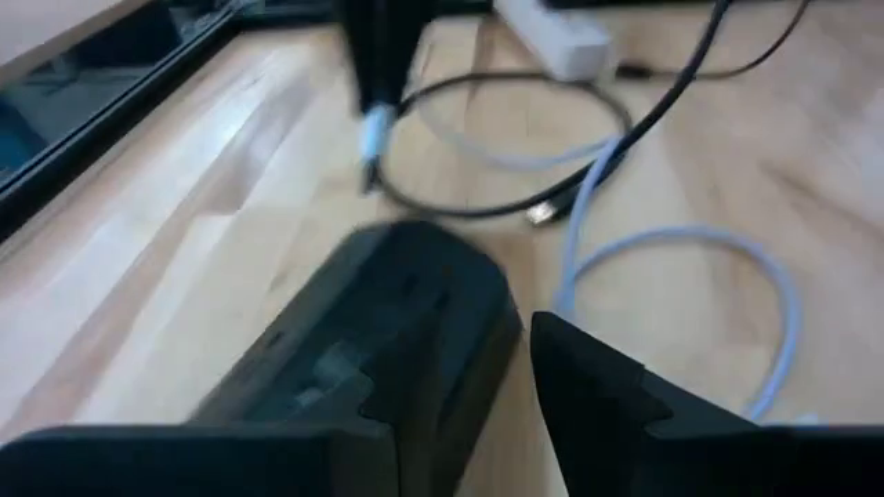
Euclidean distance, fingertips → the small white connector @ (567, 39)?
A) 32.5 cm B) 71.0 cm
A)
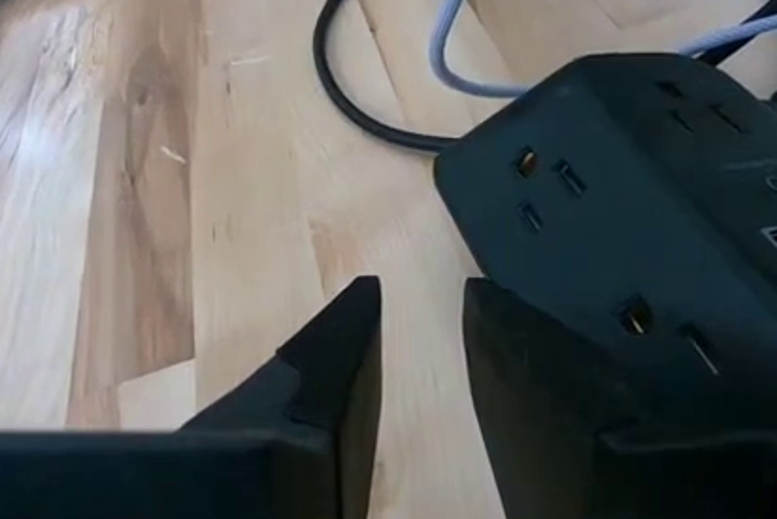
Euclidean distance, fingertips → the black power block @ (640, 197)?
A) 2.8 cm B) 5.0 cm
B)
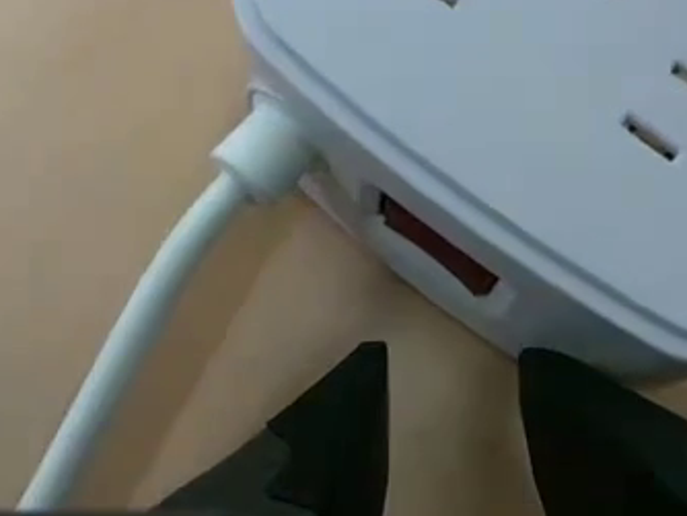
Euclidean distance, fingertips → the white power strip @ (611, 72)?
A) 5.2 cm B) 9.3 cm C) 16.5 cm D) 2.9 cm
A)
